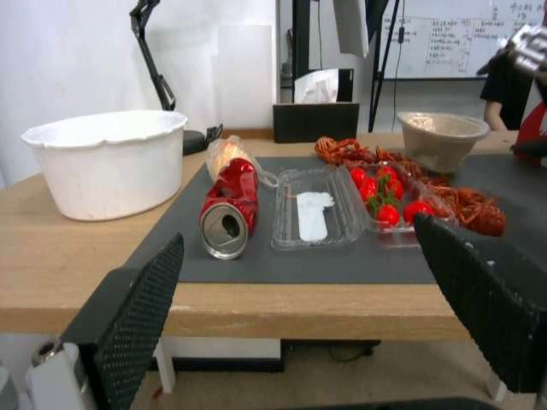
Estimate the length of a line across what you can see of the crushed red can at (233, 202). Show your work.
Actual size ≈ 12.8 cm
Edges: (213, 256), (249, 161)
Size in the image = √((249 - 213)² + (256 - 161)²) = 102 px
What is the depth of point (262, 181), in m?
0.505
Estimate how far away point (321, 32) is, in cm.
256.9
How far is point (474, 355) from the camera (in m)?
1.221
